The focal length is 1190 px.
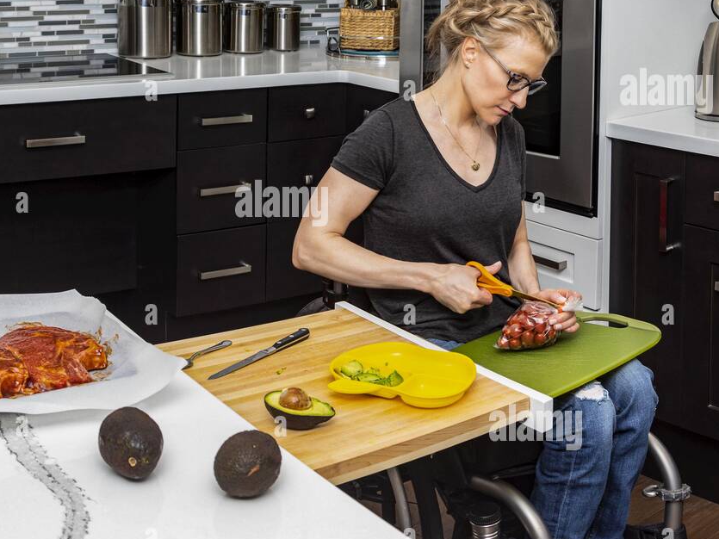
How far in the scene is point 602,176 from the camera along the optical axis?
3.04 m

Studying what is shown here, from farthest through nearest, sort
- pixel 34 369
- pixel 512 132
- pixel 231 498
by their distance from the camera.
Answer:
pixel 512 132
pixel 34 369
pixel 231 498

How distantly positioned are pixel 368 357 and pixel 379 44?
255 cm

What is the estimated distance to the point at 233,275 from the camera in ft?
12.1

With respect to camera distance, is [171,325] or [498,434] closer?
[498,434]

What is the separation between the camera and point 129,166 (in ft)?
11.1

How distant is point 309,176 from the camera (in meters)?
3.78

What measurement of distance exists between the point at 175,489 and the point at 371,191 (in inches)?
37.0

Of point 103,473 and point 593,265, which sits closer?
point 103,473

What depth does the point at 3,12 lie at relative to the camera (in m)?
3.73

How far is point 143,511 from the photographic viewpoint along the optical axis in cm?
121

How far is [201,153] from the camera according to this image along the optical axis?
11.5 feet

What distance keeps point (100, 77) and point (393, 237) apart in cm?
160

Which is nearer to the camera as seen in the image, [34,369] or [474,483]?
[34,369]

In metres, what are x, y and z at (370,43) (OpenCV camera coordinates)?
(0.04, -0.76, 4.03)

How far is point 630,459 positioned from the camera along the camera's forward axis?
2.04m

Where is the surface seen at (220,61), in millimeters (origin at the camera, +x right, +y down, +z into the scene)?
(-452, -675, 3844)

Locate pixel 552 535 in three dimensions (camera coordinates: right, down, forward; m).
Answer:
(0.31, 0.43, 1.94)

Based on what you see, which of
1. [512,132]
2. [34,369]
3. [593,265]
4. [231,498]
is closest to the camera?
[231,498]

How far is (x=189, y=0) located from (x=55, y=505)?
2925mm

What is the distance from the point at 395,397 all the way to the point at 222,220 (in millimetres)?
2155

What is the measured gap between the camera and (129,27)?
3.81 meters

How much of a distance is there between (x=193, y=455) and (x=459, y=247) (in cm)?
91
